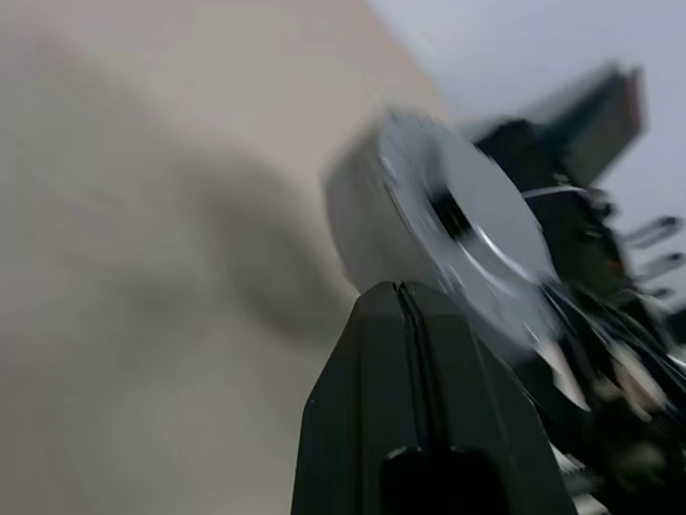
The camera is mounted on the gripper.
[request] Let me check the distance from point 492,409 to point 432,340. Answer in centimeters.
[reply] ~1.3 cm.
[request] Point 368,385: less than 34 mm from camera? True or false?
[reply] False.
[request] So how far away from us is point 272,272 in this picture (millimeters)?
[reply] ~219 mm.
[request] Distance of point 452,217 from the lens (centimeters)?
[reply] ~11.9 cm.
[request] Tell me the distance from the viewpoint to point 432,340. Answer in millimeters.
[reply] ~70 mm.
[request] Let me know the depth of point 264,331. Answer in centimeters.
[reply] ~19.8 cm.
